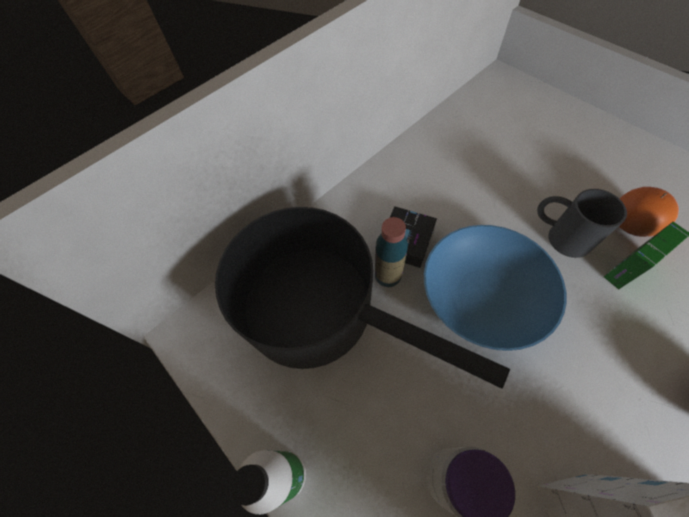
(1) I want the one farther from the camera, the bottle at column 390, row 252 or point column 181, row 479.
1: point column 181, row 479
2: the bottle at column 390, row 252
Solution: 1: point column 181, row 479
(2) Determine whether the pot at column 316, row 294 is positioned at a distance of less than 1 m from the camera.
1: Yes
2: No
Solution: 1: Yes
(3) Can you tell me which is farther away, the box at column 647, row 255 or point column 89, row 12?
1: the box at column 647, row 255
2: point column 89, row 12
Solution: 2: point column 89, row 12
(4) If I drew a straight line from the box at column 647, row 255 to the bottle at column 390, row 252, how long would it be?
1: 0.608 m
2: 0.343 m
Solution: 2: 0.343 m
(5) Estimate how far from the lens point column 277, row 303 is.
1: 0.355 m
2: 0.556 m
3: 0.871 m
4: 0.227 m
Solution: 2: 0.556 m
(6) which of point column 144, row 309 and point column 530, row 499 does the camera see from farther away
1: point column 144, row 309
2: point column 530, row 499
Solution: 1: point column 144, row 309
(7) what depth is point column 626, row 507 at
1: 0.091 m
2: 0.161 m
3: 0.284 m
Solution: 3: 0.284 m
